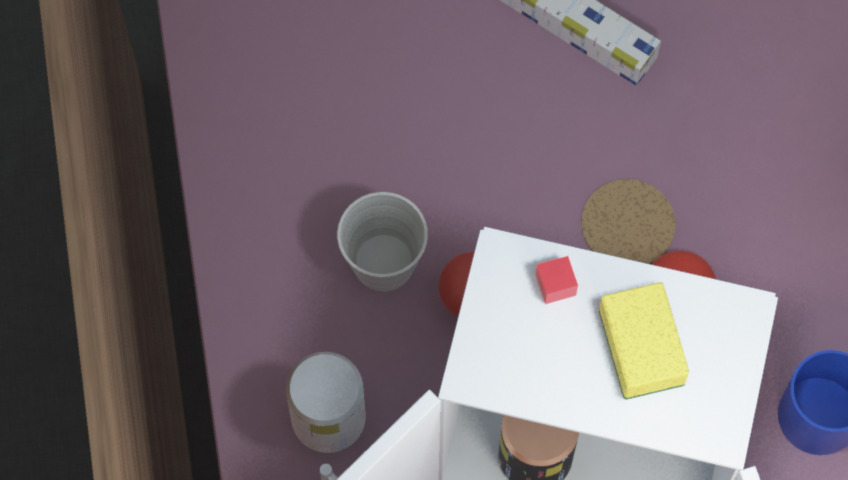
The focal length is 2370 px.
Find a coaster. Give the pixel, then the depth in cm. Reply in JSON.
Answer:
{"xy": [628, 221], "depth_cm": 244.5}

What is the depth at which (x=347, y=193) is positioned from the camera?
8.068 ft

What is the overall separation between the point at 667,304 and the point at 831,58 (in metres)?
0.565

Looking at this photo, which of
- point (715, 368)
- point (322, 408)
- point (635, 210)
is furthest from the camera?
point (635, 210)

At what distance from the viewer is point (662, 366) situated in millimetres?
2035

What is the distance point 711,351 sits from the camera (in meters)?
2.081

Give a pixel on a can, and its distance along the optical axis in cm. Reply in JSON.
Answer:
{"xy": [535, 450], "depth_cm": 224.7}

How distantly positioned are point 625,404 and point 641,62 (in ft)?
1.696

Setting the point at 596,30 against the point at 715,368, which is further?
the point at 596,30

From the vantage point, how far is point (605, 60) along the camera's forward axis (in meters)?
2.494

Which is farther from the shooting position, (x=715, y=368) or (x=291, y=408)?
(x=291, y=408)

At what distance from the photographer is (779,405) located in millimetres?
2372

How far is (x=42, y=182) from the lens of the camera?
10.924 ft

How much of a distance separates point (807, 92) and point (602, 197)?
25.0 cm

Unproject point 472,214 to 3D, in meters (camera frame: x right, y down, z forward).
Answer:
(0.050, -0.026, 2.451)

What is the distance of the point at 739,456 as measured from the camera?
2.049m

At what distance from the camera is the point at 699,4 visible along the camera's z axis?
8.309 feet

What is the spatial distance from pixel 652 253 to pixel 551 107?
0.192 meters

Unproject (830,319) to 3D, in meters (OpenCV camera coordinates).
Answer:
(0.413, 0.081, 2.413)
